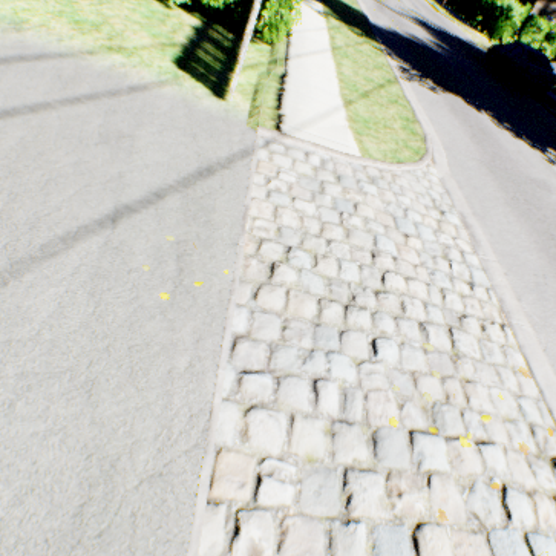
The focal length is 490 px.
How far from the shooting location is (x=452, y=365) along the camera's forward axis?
14.9 ft

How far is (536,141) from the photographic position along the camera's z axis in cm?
1421

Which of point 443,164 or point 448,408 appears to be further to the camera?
point 443,164

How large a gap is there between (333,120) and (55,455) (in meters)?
7.07

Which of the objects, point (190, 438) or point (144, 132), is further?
point (144, 132)

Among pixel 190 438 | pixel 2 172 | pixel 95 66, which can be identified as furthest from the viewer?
pixel 95 66

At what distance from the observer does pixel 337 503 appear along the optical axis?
3.18 metres

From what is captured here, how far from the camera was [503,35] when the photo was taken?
1369 inches

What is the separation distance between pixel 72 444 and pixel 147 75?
19.2ft

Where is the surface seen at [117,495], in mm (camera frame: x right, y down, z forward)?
(-863, 1202, 2895)

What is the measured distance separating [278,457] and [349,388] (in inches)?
35.8

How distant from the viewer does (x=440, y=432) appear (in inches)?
151

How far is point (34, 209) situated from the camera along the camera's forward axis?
4460 millimetres

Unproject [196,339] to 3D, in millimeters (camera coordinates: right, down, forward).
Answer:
(-595, 469, 3922)

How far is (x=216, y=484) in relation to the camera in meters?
3.09

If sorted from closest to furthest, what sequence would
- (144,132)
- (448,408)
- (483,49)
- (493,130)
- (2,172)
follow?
(448,408)
(2,172)
(144,132)
(493,130)
(483,49)

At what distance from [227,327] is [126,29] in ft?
21.6

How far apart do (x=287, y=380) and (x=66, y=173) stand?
2.94m

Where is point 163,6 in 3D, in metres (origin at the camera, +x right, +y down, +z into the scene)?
(-2.23, -5.45, 10.24)

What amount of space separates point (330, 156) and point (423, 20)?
1001 inches

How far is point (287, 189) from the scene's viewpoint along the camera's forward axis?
6.21 meters

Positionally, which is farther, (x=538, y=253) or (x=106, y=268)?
(x=538, y=253)

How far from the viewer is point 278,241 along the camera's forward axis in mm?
5264
